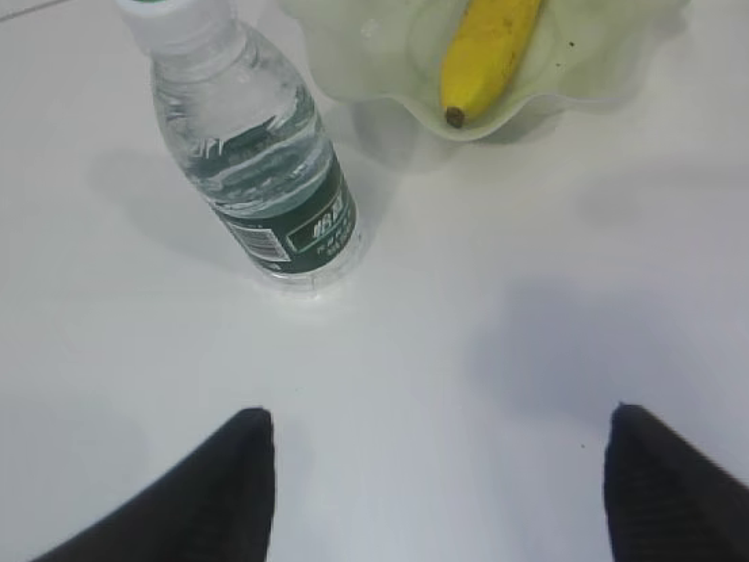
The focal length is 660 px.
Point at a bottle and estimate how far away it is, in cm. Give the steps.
Position in the image: (256, 152)
Edge pixels: (168, 148), (308, 89)
Apparent span = sqrt((308 - 168)^2 + (148 - 89)^2) = 152 px
True span ≈ 5.6 cm
Depth = focal length * true span / apparent span = 660 * 5.6 / 152 = 24.3 cm
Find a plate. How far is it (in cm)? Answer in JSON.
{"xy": [602, 50], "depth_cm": 38.1}
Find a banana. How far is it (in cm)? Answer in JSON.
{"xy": [493, 37], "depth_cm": 35.9}
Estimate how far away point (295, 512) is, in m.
0.30
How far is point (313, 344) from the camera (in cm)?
33.4
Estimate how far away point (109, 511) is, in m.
0.31
